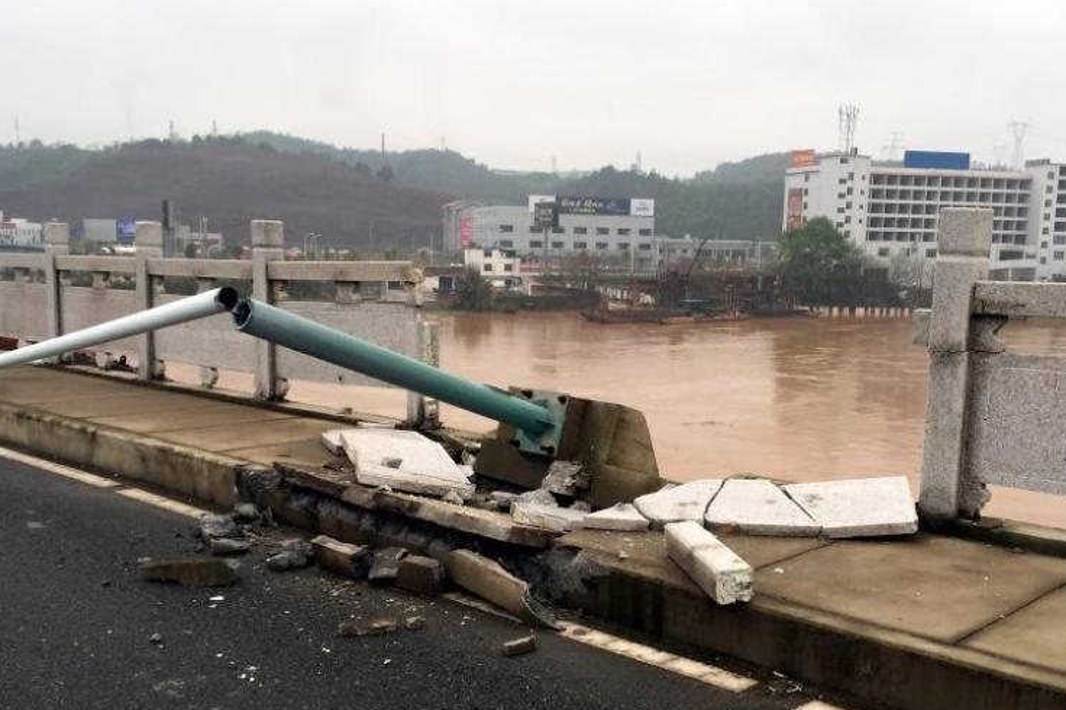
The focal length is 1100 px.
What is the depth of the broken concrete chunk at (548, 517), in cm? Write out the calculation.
Edges: (511, 510), (580, 523)
Physical size ≈ 36.6 cm
Apparent size = √((580 - 511)² + (523 - 510)²) = 70 px
Distance from the camera = focal length × physical size / apparent size = 1100 × 36.6 / 70 = 575.1 cm
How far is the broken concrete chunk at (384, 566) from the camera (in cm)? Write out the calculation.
Edges: (367, 580), (406, 550)
Physical size ≈ 24.5 cm
Apparent size = √((406 - 367)² + (580 - 550)²) = 49 px
Distance from the camera = focal length × physical size / apparent size = 1100 × 24.5 / 49 = 550.0 cm
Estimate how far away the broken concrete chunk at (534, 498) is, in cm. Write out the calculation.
Edges: (513, 498), (556, 501)
Physical size ≈ 25.6 cm
Apparent size = √((556 - 513)² + (501 - 498)²) = 43 px
Distance from the camera = focal length × physical size / apparent size = 1100 × 25.6 / 43 = 654.9 cm
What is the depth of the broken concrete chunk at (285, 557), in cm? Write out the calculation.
Edges: (265, 560), (311, 551)
Physical size ≈ 24.8 cm
Apparent size = √((311 - 265)² + (560 - 551)²) = 47 px
Distance from the camera = focal length × physical size / apparent size = 1100 × 24.8 / 47 = 580.4 cm
